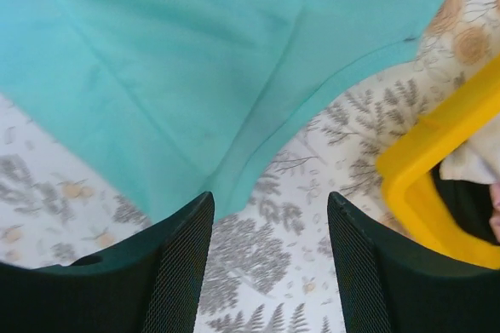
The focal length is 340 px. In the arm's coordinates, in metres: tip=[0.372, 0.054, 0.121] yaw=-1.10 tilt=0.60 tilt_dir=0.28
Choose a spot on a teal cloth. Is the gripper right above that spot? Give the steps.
Teal cloth: pixel (173, 64)
Spot straight below the gripper: (252, 140)
Offset right in the picture ≈ -0.054 m
Offset up in the picture ≈ 0.057 m
Picture right, in the arm's axes = (cos(yaw), sin(yaw)) = (cos(-1.10), sin(-1.10)) = (0.454, -0.891)
Picture up, in the arm's axes = (-sin(yaw), cos(yaw)) = (0.891, 0.454)
Move = offset right · picture right + offset up · picture up = -0.054 · (0.454, -0.891) + 0.057 · (0.891, 0.454) = (0.026, 0.074) m
Goal = tip + move = (0.372, 0.054) + (0.026, 0.074) = (0.398, 0.128) m
Distance to move = √(0.026² + 0.074²) = 0.078 m
Lined up (within 0.02 m)? 0.078 ≥ 0.02, so no
